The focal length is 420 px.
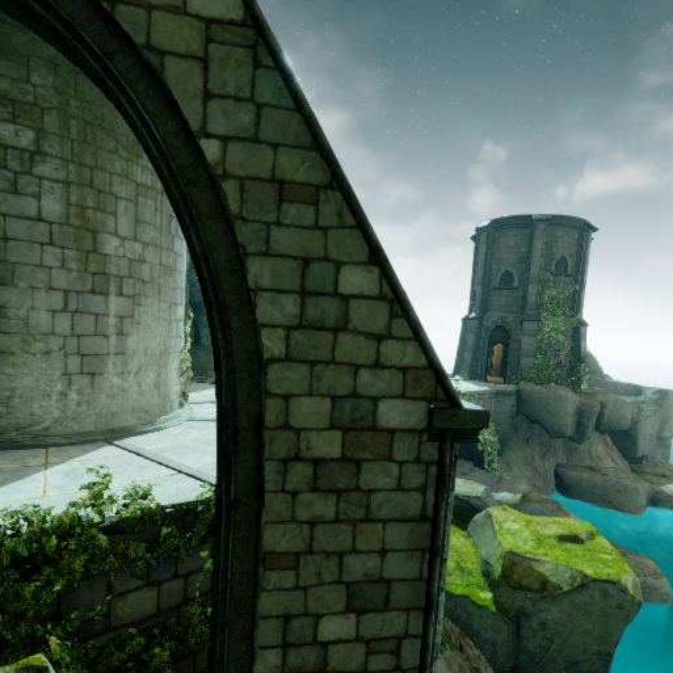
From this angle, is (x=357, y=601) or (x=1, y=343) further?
(x=1, y=343)

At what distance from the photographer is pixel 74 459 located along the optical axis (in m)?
7.09

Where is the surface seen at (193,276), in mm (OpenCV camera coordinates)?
(-5860, -2410, 17902)

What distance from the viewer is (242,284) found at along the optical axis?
3724 millimetres

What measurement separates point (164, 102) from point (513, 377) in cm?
2298

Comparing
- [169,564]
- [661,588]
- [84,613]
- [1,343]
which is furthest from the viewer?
[661,588]

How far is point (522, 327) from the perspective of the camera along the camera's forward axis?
77.4 feet

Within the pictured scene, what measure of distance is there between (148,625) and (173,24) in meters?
6.09

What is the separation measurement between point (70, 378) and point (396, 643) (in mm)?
7326

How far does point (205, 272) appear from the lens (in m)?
3.75

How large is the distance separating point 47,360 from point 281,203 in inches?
257

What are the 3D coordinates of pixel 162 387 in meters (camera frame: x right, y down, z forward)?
(-3.99, 1.21, 9.78)

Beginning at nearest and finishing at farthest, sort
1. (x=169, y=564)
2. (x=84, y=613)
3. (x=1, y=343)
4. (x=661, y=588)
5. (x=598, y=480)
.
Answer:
(x=84, y=613), (x=169, y=564), (x=1, y=343), (x=661, y=588), (x=598, y=480)

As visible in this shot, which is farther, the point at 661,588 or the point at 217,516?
the point at 661,588

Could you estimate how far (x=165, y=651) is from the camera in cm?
471

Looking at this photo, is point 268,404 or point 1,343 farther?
point 1,343

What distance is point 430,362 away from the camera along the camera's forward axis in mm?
3857

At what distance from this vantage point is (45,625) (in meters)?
4.24

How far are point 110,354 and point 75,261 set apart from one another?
1826 millimetres

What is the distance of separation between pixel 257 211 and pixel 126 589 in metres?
4.41

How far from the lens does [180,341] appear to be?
10.7m

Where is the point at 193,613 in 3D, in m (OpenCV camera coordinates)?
(-1.60, 3.11, 4.54)

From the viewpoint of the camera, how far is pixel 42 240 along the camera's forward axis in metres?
7.83
